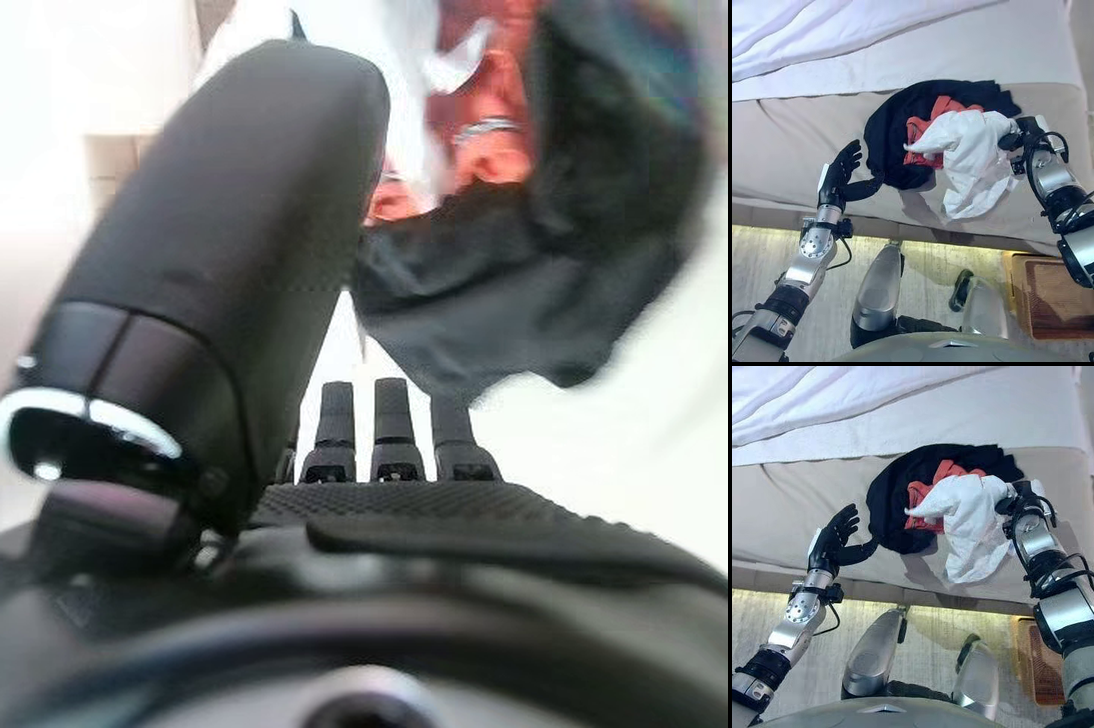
### Tell me how far it is between the point at column 522, row 472 and the point at column 714, row 171. Give it in mm. Reply in plain English.
It's about 246 millimeters.

### Nearer to camera: the point at column 566, row 494, or the point at column 709, row 108? Reply in plain English.
The point at column 709, row 108, by the look of it.

### Judge whether the point at column 469, row 463 lies more than 60 millimeters away from the camera. (yes/no)
yes

### camera to the point at column 581, row 502 distance pls
Give it in mm. Reply in plain English.
Somewhere near 373 millimeters.

### Of the point at column 522, row 472 and the point at column 714, row 171, which is a longer way from the camera? Reply in plain English.
The point at column 522, row 472 is deeper.

### Need depth of the point at column 713, row 177 from the camera. Give it in mm. Reply in plain English.
The point at column 713, row 177 sits about 278 millimeters away.

